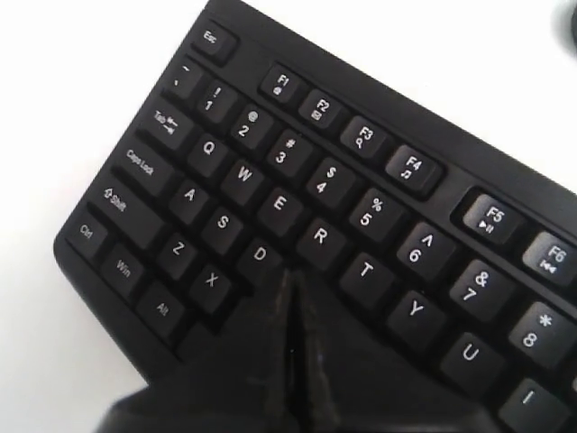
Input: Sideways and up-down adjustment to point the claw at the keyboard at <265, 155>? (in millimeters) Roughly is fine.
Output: 9 to the left, then 30 up
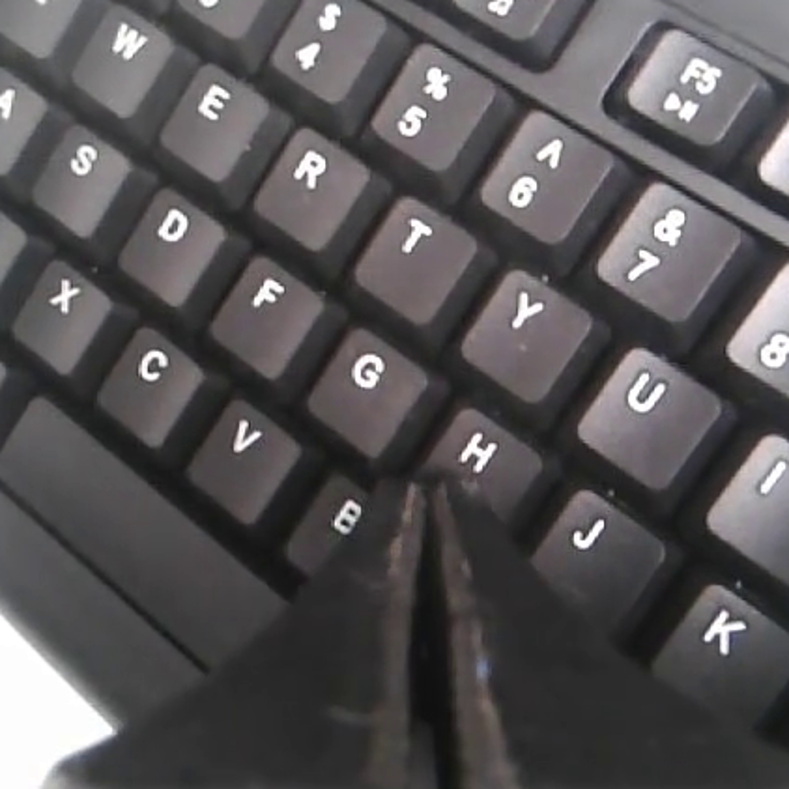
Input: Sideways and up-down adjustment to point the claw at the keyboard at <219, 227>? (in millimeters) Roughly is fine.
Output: 31 to the left, then 41 up
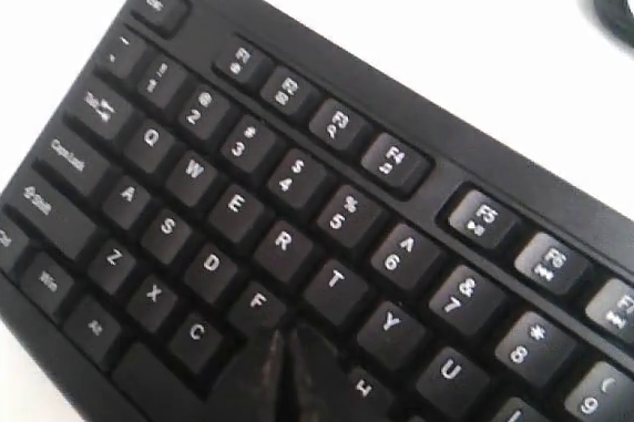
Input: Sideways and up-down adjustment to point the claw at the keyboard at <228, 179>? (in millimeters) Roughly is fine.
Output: 16 to the left, then 33 up
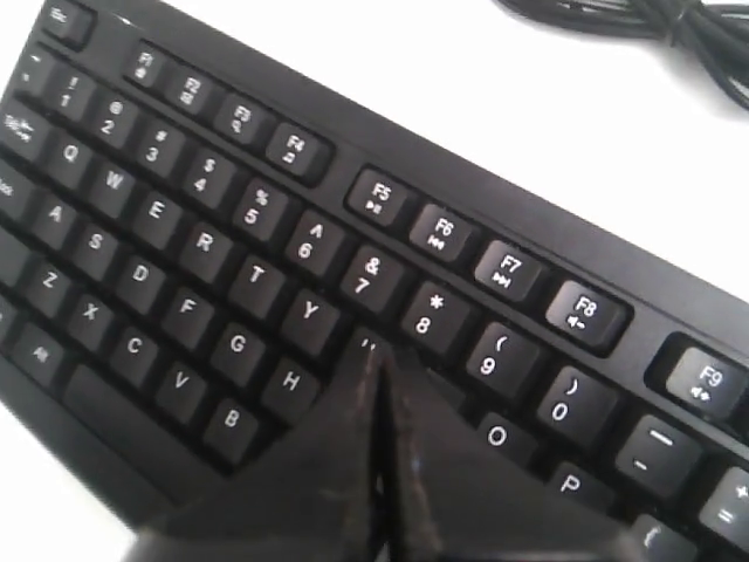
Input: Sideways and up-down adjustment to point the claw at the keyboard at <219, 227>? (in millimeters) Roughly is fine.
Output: 46 to the left, then 23 up
